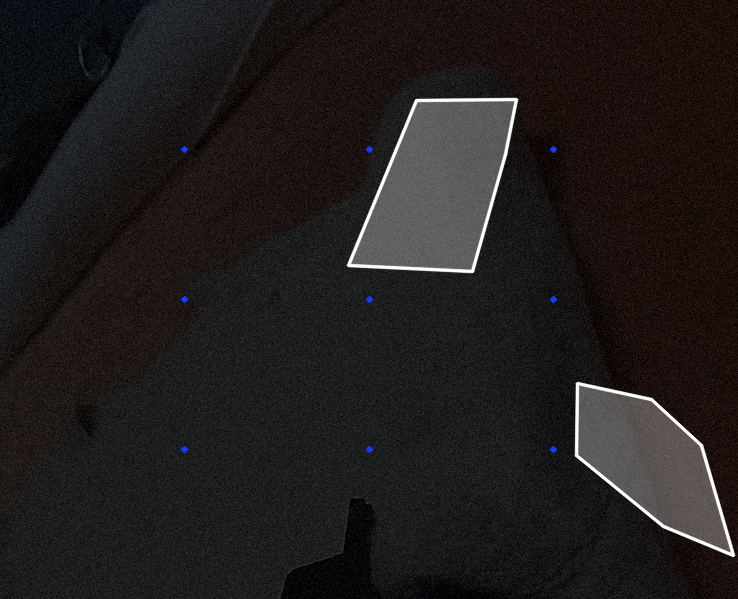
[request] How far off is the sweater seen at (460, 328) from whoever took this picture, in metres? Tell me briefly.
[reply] About 0.136 m.
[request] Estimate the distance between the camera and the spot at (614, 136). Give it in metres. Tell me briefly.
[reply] I'd estimate 0.193 m.
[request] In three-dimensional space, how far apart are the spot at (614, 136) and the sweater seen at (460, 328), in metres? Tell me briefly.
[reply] Somewhere around 0.112 m.
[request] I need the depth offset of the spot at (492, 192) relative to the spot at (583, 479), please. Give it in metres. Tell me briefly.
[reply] 0.060 m farther.
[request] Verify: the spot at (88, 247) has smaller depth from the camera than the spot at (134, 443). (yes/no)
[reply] No
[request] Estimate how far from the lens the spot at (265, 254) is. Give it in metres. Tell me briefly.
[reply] Close to 0.300 m.
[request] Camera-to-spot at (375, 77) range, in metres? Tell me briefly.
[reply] 0.392 m or so.
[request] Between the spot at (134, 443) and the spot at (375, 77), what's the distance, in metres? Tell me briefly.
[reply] I'd say 0.288 m.
